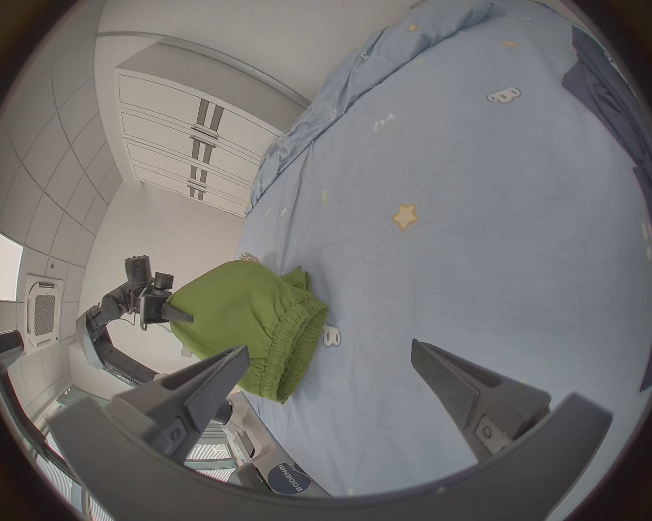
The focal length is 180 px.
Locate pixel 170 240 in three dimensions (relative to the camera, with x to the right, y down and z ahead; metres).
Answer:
(-2.286, -0.309, 2.082)

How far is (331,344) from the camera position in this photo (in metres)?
0.247

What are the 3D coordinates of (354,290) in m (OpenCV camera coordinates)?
(0.041, 0.041, 0.244)

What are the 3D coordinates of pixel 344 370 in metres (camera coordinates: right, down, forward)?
(0.025, 0.148, 0.215)

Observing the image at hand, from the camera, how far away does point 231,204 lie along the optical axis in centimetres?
208.0

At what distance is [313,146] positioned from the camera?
0.560 meters

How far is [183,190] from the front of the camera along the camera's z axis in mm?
1773

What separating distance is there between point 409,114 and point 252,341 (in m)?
0.469

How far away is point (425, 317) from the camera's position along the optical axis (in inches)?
6.27

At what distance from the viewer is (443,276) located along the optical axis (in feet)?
0.511

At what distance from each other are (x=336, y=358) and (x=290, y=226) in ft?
1.218

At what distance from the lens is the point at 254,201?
109.5 cm

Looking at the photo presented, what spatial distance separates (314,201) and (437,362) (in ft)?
1.331

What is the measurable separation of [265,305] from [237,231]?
2.727 m

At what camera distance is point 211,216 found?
7.626 feet

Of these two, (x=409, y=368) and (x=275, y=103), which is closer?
(x=409, y=368)

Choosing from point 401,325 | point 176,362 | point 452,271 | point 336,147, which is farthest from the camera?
point 176,362

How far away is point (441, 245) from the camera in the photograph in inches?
6.51

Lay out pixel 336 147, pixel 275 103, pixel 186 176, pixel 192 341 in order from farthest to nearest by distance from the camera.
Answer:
pixel 186 176, pixel 275 103, pixel 336 147, pixel 192 341

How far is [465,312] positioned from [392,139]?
0.293 meters

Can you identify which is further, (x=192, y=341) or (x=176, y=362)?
(x=176, y=362)

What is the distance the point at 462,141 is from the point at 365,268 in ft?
0.708
